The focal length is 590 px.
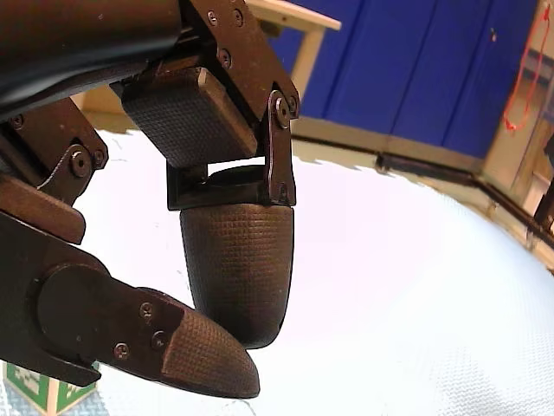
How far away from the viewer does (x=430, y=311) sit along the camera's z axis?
17.48 inches

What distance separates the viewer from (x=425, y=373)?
363mm

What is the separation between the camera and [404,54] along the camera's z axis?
298.6 cm

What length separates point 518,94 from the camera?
3359mm

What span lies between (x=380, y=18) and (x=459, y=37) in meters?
0.570

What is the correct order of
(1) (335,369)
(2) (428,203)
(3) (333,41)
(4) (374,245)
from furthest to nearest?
(3) (333,41)
(2) (428,203)
(4) (374,245)
(1) (335,369)

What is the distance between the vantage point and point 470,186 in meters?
3.139

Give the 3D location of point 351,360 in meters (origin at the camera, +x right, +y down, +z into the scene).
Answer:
(0.065, 0.079, 0.353)

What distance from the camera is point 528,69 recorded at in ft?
10.683

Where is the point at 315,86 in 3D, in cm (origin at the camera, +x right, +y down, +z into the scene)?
(35.4, -73.1, 292.3)

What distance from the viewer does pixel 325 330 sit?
376 mm

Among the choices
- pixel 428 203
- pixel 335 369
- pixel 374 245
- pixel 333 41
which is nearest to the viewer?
pixel 335 369

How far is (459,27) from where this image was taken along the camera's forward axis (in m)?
2.985

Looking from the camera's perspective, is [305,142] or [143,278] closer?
[143,278]

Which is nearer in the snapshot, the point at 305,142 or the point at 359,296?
the point at 359,296

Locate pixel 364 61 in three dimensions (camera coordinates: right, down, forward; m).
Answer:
(0.624, -0.881, 2.937)

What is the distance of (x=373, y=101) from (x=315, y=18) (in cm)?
136.3

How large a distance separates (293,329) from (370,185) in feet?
1.115

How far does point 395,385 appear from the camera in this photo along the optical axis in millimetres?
343

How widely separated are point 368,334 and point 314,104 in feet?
8.878

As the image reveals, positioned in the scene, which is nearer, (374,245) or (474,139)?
(374,245)

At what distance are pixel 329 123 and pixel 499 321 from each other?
2.688m

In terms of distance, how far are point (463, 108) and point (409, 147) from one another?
0.450m
